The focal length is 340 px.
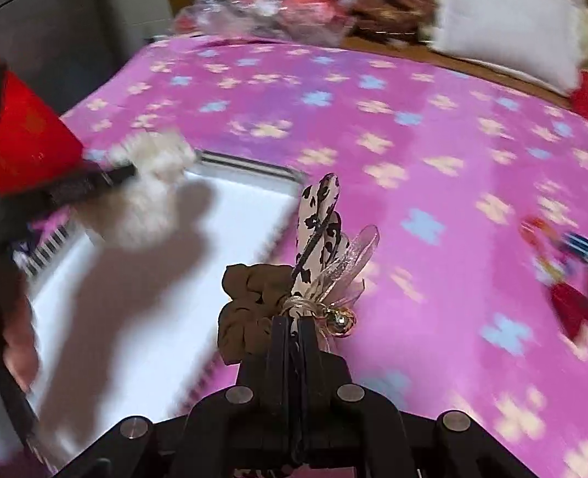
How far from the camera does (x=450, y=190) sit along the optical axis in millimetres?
343

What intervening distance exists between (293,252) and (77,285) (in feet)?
0.732

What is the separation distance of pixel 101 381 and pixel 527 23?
1043 mm

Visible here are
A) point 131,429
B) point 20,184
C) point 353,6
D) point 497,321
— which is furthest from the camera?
point 353,6

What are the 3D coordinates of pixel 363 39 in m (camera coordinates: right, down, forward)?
(0.179, -0.504, 0.739)

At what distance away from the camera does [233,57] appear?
2.021ft

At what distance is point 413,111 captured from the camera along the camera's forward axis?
44.7cm

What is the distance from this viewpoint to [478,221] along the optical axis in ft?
1.027

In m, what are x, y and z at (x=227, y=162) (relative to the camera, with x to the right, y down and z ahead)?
(-0.070, -0.081, 0.347)

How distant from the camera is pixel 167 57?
606 millimetres

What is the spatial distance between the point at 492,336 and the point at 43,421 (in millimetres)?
394

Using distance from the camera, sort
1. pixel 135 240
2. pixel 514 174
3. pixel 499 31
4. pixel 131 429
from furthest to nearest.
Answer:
1. pixel 499 31
2. pixel 514 174
3. pixel 135 240
4. pixel 131 429

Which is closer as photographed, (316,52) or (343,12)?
(316,52)

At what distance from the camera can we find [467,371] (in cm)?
22.3

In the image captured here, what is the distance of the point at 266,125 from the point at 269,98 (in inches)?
3.16

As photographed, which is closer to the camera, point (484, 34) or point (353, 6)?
point (484, 34)

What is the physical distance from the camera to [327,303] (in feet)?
0.491

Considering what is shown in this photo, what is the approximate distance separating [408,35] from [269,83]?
442 millimetres

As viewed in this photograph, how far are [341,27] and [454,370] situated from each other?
78.0 centimetres

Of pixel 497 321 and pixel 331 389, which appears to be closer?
pixel 331 389

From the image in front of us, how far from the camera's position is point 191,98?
1.683 feet

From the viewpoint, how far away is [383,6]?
26.03 inches

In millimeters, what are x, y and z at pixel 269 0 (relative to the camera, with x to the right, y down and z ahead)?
(-60, -634, 734)
